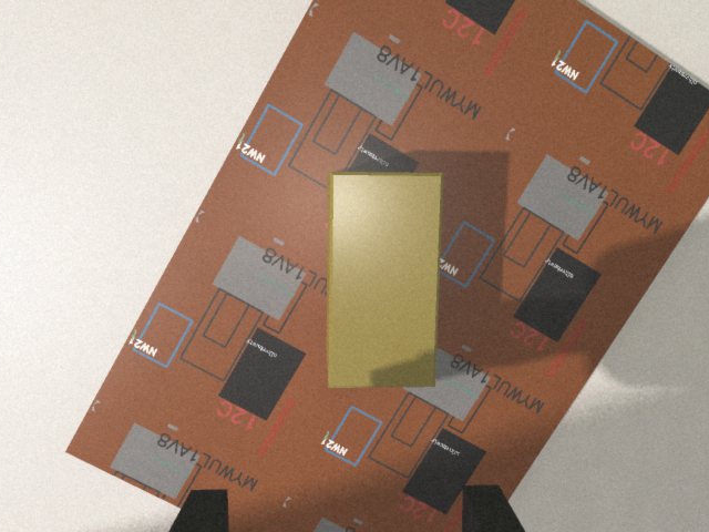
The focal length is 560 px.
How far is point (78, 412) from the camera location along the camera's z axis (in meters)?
0.195

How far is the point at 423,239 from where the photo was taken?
0.147m

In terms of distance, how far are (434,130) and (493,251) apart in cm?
4.4

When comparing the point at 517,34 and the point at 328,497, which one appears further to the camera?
the point at 328,497

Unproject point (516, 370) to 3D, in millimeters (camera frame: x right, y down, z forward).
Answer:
(56, 36, 194)

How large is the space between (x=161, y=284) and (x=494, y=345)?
114 mm

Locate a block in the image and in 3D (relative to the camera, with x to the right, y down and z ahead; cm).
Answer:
[382,278], at (0.7, 0.3, 14.8)

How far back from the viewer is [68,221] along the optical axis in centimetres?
18.5

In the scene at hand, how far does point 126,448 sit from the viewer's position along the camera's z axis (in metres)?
0.189

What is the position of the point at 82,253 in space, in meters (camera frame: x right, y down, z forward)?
(-0.092, -0.004, 0.187)

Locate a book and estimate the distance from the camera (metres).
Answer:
(522,262), 0.188 metres

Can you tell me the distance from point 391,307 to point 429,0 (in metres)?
0.097

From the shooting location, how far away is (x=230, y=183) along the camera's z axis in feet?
0.582

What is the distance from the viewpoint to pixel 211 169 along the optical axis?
7.29 inches

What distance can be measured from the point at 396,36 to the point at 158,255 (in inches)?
4.16

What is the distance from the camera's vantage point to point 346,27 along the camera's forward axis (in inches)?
6.79

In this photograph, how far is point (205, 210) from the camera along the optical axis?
0.585 feet
